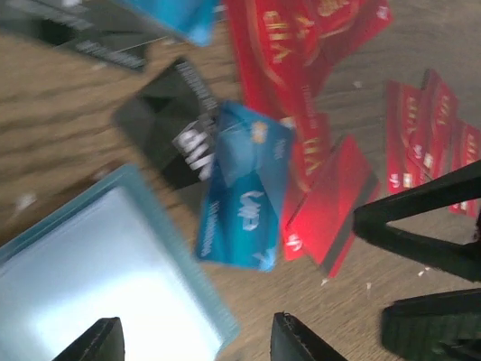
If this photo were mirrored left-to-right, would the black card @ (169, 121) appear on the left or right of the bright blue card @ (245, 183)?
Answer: Right.
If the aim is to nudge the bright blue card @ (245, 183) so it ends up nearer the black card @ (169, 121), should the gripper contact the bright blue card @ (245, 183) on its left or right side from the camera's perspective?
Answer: Right.
